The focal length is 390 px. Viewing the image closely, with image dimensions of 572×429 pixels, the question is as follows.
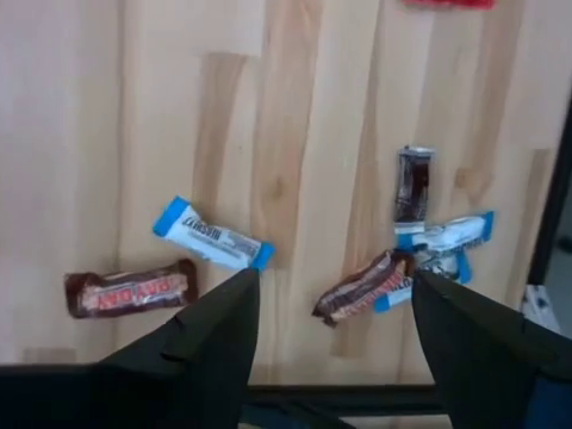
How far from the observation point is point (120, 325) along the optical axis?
32.3cm

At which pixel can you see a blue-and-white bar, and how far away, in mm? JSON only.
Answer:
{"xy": [211, 234], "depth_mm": 298}

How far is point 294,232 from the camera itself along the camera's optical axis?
0.33 meters

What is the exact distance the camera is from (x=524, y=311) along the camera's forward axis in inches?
14.34

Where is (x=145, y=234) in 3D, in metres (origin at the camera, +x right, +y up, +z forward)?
(-0.111, -0.016, 0.310)

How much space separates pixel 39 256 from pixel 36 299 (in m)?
0.04

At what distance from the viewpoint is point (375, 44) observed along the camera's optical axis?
0.989 feet

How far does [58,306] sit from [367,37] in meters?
0.33

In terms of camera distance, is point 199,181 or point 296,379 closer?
point 199,181

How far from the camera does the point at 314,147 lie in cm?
31.2

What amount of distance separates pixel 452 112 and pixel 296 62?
13.8 cm

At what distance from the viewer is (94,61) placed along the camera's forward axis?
280 millimetres

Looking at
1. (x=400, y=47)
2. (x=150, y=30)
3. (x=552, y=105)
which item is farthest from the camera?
(x=552, y=105)

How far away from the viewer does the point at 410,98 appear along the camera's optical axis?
0.31 m

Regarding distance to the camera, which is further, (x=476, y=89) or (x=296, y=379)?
(x=296, y=379)

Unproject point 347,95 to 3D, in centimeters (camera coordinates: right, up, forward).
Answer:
(4.9, 9.5, 30.7)

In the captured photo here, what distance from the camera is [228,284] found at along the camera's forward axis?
95mm

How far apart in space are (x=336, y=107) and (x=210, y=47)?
0.346 ft
